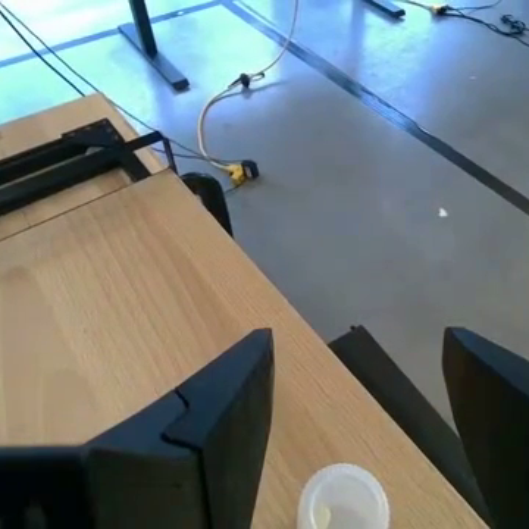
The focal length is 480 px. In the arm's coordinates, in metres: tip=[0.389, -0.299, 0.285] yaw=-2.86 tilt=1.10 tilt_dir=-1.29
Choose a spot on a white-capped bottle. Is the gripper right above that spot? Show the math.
White-capped bottle: at (341, 497)
Where the gripper would land: (348, 473)
Gap right in the image ≈ -0.002 m
Gap up in the image ≈ -0.008 m
Image right, in the arm's axes = (cos(yaw), sin(yaw)) = (cos(-2.86), sin(-2.86)) = (-0.961, -0.278)
Image up, in the arm's axes = (-sin(yaw), cos(yaw)) = (0.278, -0.961)
Move = gap right × image right + gap up × image up = -0.002 × (-0.961, -0.278) + (-0.008) × (0.278, -0.961) = (0.000, 0.008) m
Target = tip + move = (0.389, -0.299) + (0.000, 0.008) = (0.389, -0.291) m
Length of the move = √(0.000² + 0.008²) = 0.008 m
Lined up (within 0.02 m)? 0.008 < 0.02, so yes
